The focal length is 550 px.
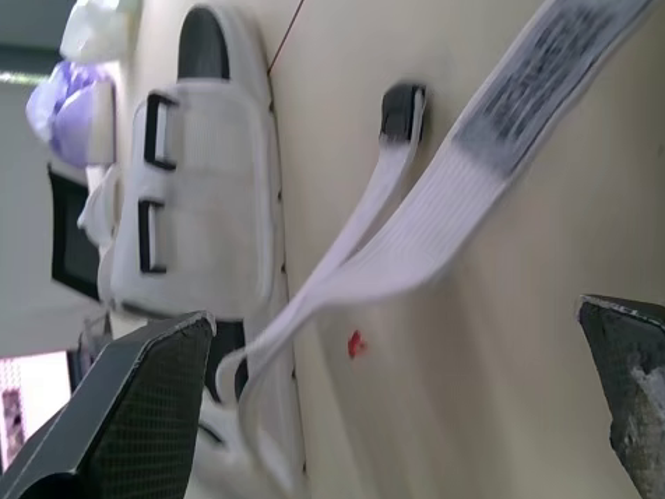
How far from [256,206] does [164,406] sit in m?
0.149

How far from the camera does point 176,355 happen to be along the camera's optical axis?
0.262 feet

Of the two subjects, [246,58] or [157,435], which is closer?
[157,435]

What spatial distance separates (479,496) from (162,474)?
0.088 meters

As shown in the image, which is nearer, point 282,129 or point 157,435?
point 157,435

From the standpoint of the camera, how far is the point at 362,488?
176mm

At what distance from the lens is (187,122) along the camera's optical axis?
0.756ft

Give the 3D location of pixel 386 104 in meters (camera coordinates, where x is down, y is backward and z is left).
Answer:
(-0.038, -0.146, -0.014)

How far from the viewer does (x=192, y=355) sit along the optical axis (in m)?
0.086

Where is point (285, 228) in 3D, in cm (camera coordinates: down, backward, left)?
(-0.8, -21.7, 1.8)

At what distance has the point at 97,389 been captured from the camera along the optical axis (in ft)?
0.225

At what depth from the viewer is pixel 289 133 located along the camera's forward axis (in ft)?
0.696

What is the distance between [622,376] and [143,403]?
6.5 cm

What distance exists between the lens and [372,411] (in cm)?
16.8

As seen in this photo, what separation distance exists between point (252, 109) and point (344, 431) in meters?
0.129

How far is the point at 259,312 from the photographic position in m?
0.219

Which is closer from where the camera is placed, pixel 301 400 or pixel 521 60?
pixel 521 60

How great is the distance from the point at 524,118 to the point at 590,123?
0.050 ft

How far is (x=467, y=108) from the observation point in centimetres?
9.7

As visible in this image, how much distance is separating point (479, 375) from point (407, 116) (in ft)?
0.219

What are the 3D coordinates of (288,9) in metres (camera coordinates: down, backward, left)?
(-0.090, -0.210, 0.016)
